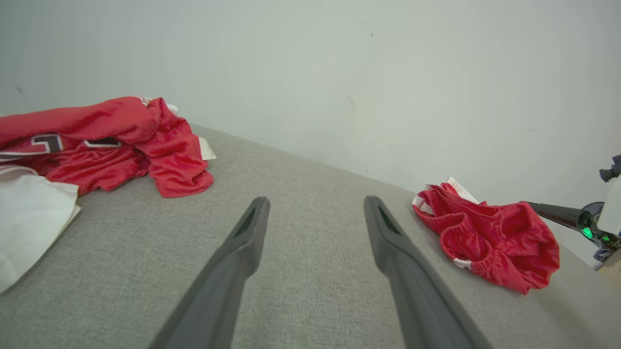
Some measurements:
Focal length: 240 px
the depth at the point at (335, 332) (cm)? 17.6
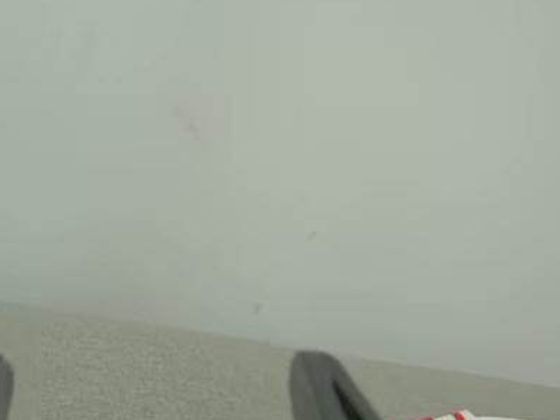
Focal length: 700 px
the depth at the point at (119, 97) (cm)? 61.6
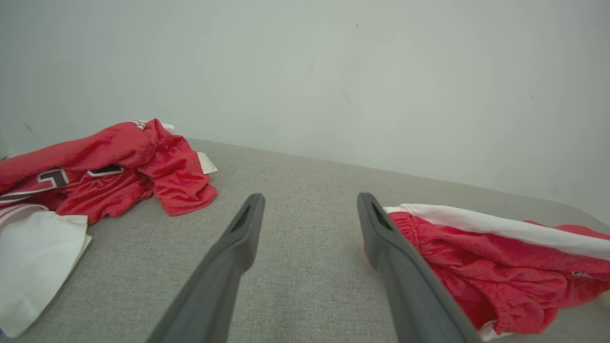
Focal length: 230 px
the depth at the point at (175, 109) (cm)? 62.6
